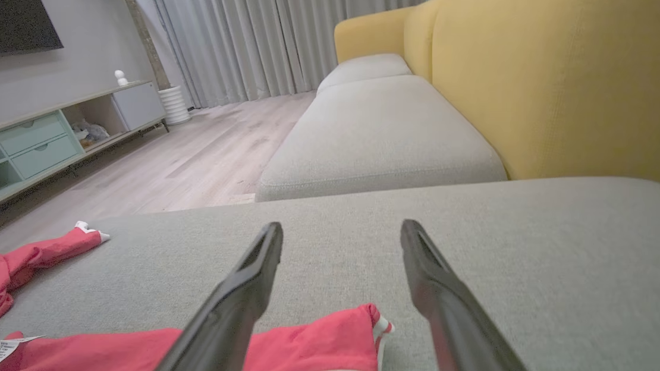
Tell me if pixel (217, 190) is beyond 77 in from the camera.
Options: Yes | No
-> No
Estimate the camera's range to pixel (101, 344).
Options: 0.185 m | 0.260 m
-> 0.260 m
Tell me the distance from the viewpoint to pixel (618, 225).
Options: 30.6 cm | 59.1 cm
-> 30.6 cm
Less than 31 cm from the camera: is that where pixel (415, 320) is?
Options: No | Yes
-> Yes
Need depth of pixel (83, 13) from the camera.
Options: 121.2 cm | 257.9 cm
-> 257.9 cm
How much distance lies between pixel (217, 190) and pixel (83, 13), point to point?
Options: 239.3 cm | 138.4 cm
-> 239.3 cm
